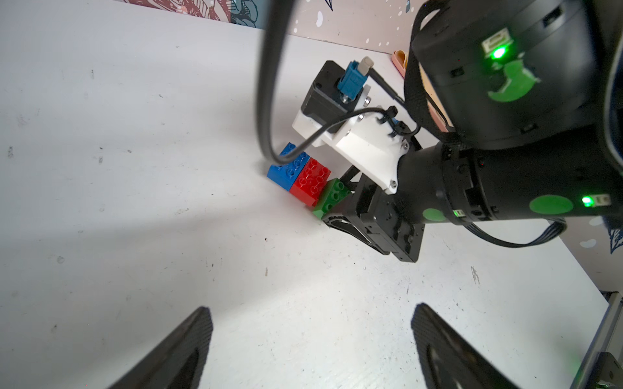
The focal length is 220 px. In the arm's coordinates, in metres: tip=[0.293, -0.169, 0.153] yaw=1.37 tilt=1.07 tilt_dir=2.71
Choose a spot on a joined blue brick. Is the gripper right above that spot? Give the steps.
Joined blue brick: at (284, 174)
Going straight down, the gripper lands at: (253, 326)
Error right in the image ~ 0.013 m
Error up in the image ~ 0.151 m
Image right, in the arm's axes = (cos(yaw), sin(yaw)) = (cos(1.37), sin(1.37)) = (0.199, 0.980)
Image up, in the arm's axes = (-sin(yaw), cos(yaw)) = (-0.980, 0.199)
Move = error right * image right + error up * image up = 0.013 * (0.199, 0.980) + 0.151 * (-0.980, 0.199) = (-0.145, 0.043) m
Target = tip + move = (0.293, -0.169) + (-0.145, 0.043) = (0.148, -0.126) m
Length of the move = sqrt((-0.145)**2 + 0.043**2) = 0.151 m
Lined up (within 0.02 m)? 0.151 >= 0.02, so no
